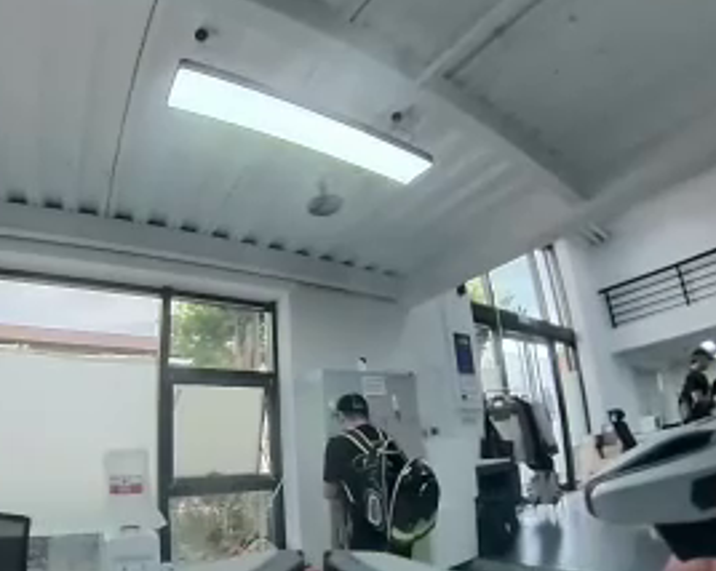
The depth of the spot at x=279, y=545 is 2673 mm.
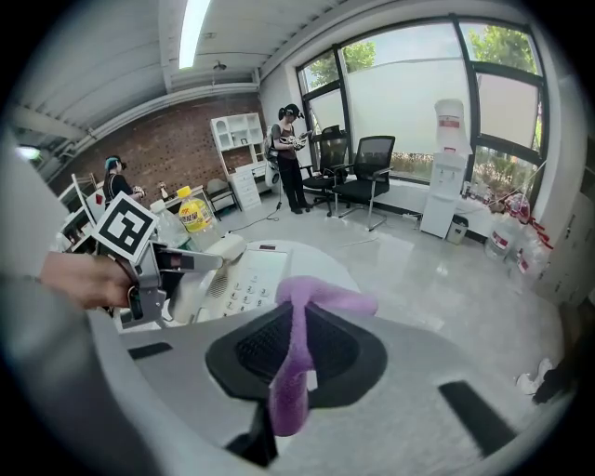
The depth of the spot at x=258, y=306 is 214 mm.
